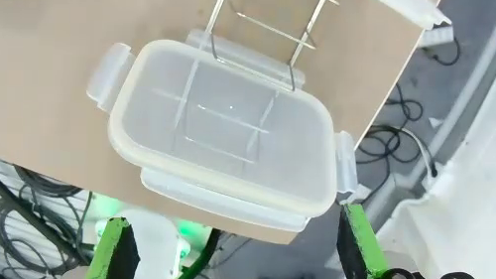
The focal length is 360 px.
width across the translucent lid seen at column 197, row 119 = 183 millimeters
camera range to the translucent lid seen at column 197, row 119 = 271 millimeters
